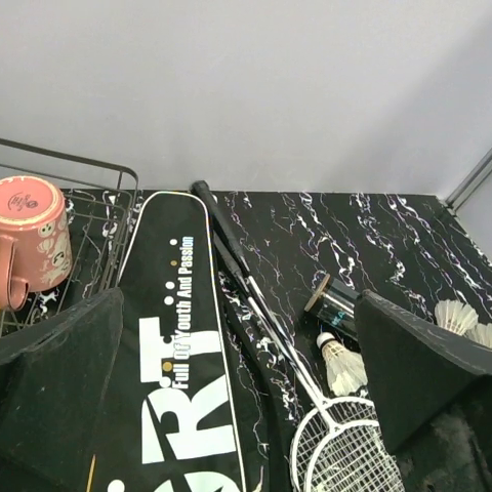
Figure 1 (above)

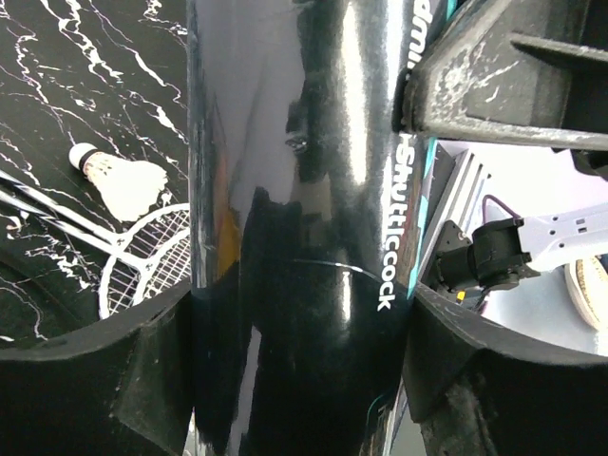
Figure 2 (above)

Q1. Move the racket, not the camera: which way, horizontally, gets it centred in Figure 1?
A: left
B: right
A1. A

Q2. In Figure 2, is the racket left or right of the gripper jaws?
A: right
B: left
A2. B

